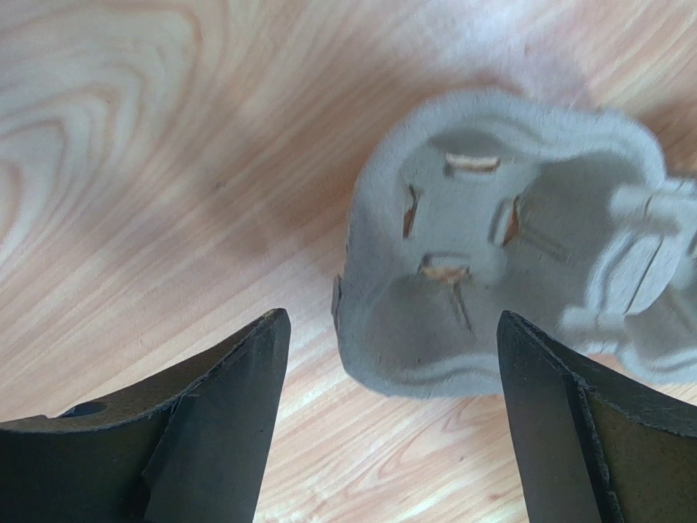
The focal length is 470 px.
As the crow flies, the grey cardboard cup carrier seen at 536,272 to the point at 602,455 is 10.8 centimeters.
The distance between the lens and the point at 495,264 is 18.5 centimeters.
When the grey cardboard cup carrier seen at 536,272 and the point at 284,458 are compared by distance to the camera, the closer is the grey cardboard cup carrier seen at 536,272.
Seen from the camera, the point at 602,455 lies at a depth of 7.1 centimeters.
